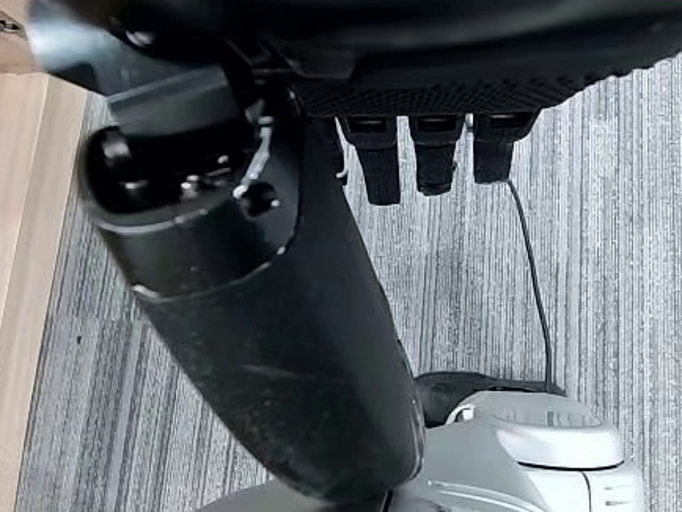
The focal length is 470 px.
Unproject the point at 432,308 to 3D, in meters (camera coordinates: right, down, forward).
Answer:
(0.111, 0.063, 0.564)

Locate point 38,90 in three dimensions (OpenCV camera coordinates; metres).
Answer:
(-0.314, -0.175, 0.527)

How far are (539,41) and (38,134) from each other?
1.943ft

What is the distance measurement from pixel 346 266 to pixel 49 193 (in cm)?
58.1

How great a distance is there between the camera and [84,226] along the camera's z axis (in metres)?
0.578

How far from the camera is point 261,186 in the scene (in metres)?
0.063

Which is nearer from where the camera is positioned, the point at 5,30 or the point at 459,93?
the point at 459,93

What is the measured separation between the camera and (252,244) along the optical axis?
6.5 cm

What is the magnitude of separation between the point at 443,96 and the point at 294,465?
2.83 inches

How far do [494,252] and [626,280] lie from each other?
15.3cm

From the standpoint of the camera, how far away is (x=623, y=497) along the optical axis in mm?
263

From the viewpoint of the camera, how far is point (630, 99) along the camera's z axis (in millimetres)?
541

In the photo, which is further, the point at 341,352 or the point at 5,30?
the point at 5,30

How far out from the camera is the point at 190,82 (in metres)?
0.057

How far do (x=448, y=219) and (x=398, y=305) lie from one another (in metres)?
0.123

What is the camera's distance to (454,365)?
552 mm

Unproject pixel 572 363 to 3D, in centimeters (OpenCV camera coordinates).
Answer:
(26.5, 12.3, 52.4)

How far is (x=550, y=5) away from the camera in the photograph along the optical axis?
4.7 cm

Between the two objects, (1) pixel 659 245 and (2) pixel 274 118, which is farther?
(1) pixel 659 245

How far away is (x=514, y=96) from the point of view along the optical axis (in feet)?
0.220
